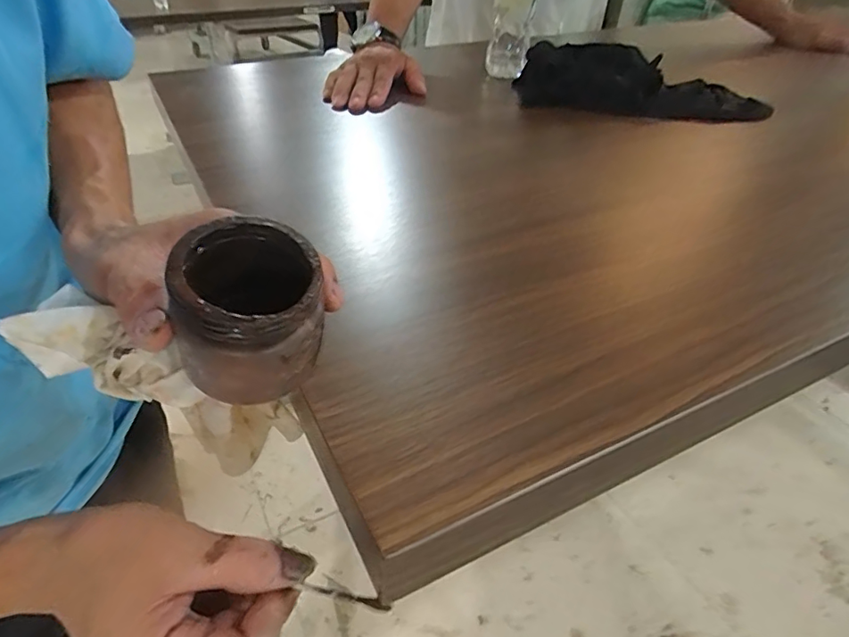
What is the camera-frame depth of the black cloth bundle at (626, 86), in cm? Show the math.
Edge pixels: (511, 86), (772, 108)
True size across the line of sight: about 34.3 cm
Apparent size = sqrt((772 - 511)^2 + (108 - 86)^2) = 262 px
Focal length: about 500 px
Depth = focal length * true size / apparent size = 500 * 34.3 / 262 = 65.5 cm
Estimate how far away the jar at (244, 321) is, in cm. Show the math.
Edge pixels: (241, 215), (241, 405)
True size across the line of sight: about 7.5 cm
Apparent size = 405 - 215 = 190 px
Depth = focal length * true size / apparent size = 500 * 7.5 / 190 = 19.7 cm
